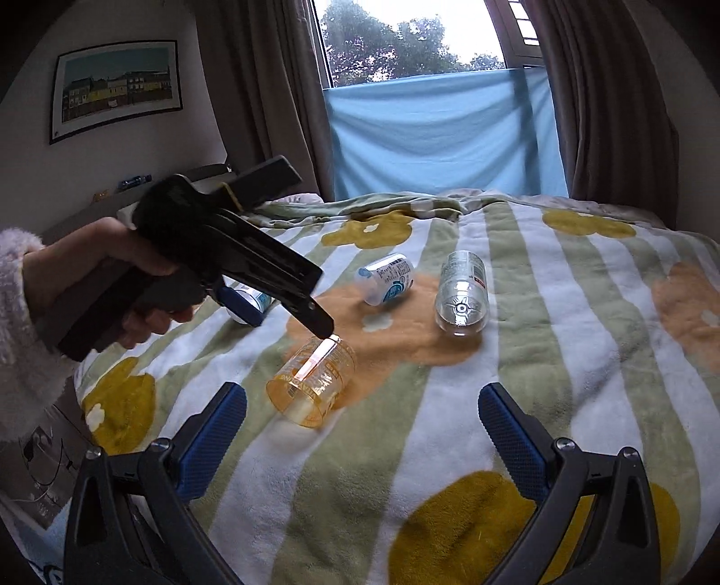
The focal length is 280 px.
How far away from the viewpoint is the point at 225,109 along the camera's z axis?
104.1 cm

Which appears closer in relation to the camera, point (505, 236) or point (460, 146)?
point (505, 236)

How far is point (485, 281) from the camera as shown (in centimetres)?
31.3

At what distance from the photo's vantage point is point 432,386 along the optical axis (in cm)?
24.5

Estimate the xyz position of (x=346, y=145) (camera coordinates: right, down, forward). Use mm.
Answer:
(-65, -769, 1154)

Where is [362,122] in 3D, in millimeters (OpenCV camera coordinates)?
(10, -843, 1060)

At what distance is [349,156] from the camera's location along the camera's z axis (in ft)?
3.876

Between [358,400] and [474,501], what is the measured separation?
144mm

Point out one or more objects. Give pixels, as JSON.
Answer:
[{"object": "window", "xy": [428, 40]}]

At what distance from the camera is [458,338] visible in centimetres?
30.0

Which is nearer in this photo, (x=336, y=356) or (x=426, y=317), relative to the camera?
(x=336, y=356)

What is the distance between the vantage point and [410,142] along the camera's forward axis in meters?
1.048

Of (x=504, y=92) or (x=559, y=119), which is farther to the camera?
(x=504, y=92)

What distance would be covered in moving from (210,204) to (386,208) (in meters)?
0.692

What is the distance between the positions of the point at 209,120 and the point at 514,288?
5.317 feet

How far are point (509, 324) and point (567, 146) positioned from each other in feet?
3.173

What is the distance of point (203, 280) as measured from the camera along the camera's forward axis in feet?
0.473

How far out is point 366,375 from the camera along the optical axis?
0.283 meters
